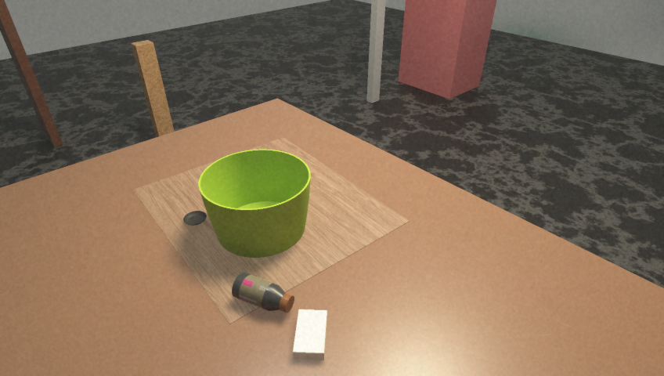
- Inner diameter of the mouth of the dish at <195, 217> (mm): 48
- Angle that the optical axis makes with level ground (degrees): 34
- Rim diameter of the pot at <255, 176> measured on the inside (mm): 215
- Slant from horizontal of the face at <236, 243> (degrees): 82
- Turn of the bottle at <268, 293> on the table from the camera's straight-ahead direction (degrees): 65
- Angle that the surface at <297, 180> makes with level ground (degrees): 83
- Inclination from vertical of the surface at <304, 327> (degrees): 90
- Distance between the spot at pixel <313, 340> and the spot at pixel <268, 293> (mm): 111
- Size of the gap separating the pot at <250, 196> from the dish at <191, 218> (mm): 30
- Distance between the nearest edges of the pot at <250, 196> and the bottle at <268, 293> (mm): 68
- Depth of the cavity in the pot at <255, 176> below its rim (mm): 130
